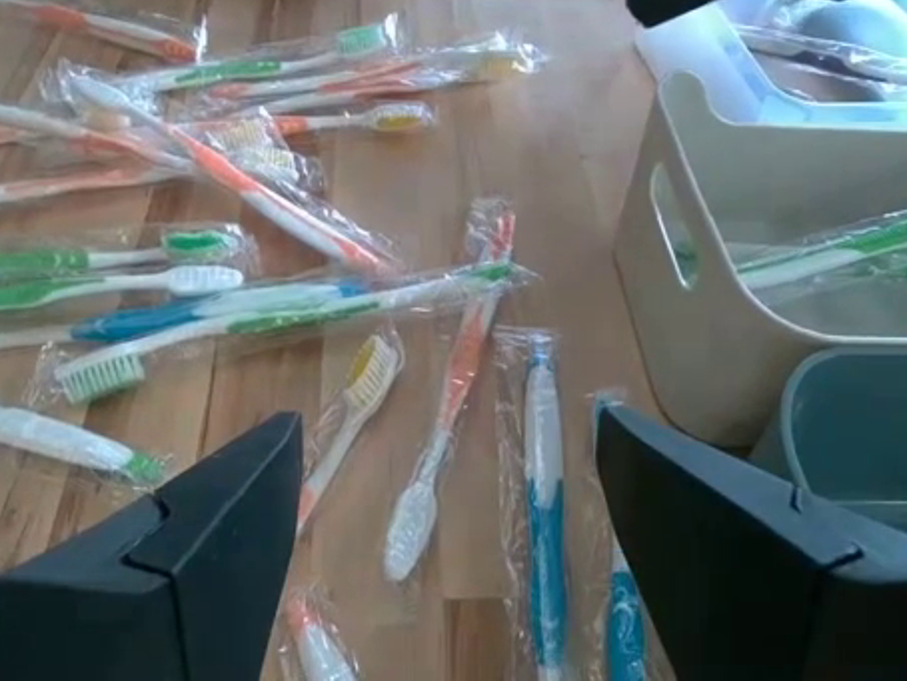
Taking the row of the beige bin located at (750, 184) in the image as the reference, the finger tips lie below it.
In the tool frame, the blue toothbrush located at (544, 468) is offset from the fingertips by 4.1 centimetres right, 7.6 centimetres down and 10.5 centimetres forward.
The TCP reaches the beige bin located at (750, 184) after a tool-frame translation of 15.5 centimetres right, 0.9 centimetres up and 21.5 centimetres forward.
